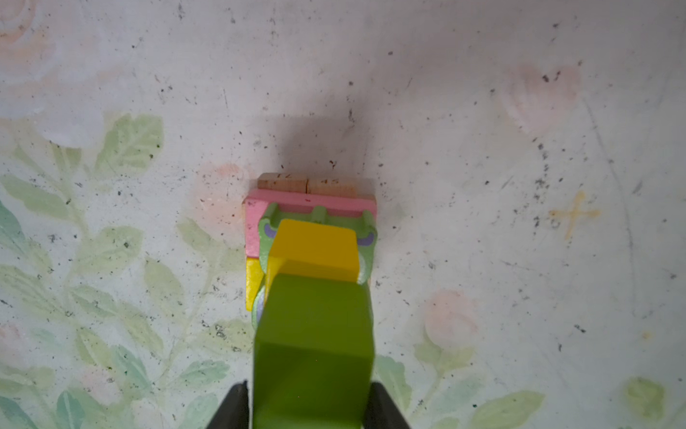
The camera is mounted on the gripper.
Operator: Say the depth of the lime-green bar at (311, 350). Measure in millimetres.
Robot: Roughly 77 millimetres.
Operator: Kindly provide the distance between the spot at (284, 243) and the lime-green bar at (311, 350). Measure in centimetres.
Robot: Roughly 4.1 centimetres.
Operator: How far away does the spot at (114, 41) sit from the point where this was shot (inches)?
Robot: Roughly 6.3 inches.
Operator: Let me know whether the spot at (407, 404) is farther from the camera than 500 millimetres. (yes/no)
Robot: No.
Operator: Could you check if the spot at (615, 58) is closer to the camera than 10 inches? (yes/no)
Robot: Yes.
